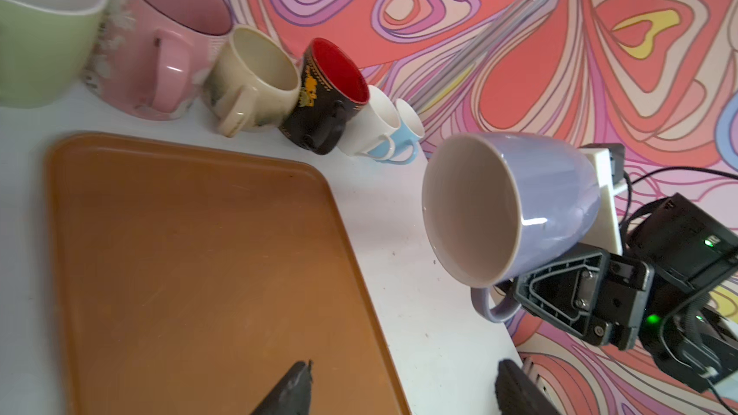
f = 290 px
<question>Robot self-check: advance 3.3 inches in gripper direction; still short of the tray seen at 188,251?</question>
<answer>yes</answer>
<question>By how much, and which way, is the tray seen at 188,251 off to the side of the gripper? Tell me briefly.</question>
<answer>About 7.6 inches left.</answer>
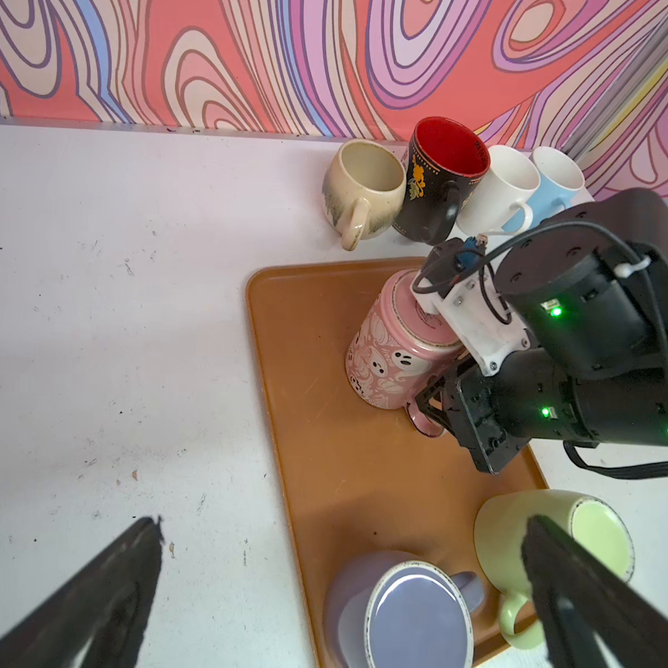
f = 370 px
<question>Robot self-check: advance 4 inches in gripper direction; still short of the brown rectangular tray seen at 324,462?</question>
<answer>yes</answer>
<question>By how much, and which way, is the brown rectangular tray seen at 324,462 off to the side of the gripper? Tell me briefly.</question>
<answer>About 0.5 inches left.</answer>
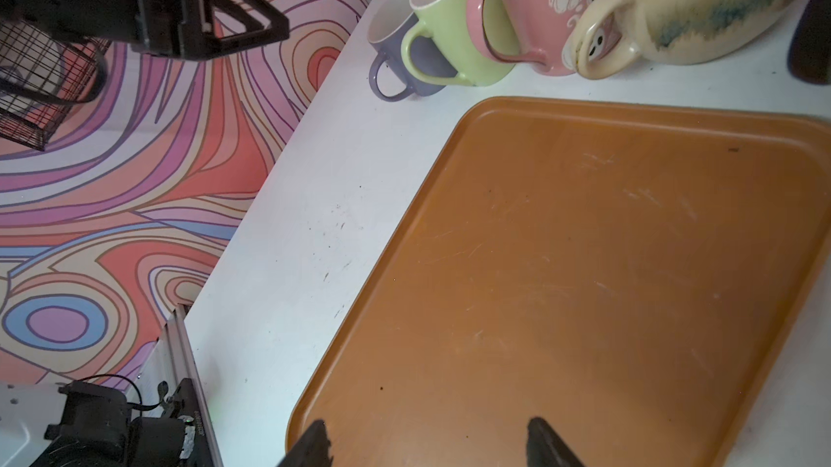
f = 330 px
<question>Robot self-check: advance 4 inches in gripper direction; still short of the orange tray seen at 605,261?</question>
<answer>yes</answer>
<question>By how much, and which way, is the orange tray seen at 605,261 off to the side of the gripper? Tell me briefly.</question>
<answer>About 4.9 inches right.</answer>
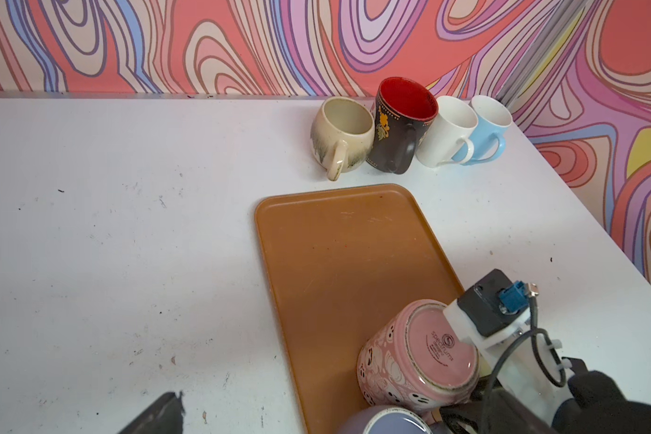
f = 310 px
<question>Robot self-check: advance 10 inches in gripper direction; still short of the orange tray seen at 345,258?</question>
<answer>yes</answer>
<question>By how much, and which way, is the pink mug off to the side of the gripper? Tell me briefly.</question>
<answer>About 3.0 inches right.</answer>
